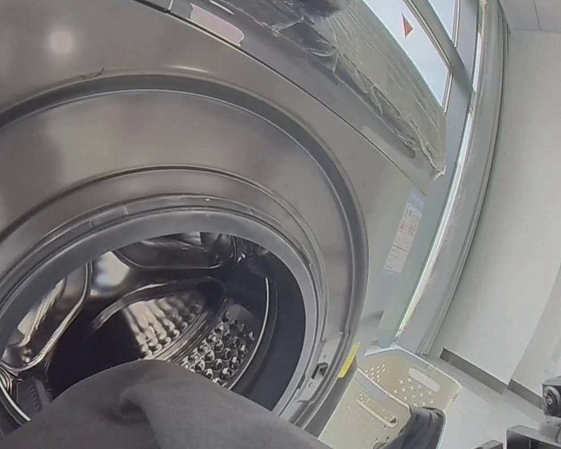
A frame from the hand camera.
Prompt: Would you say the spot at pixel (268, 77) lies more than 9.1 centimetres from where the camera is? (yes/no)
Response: Yes

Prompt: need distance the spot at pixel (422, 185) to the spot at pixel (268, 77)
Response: 27.0 centimetres

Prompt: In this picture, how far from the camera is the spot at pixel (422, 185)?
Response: 37.6 centimetres

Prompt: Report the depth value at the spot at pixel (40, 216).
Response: 11.8 centimetres

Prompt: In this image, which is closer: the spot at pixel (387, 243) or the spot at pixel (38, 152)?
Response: The spot at pixel (38, 152)

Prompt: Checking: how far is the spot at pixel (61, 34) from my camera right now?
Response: 10.3 centimetres

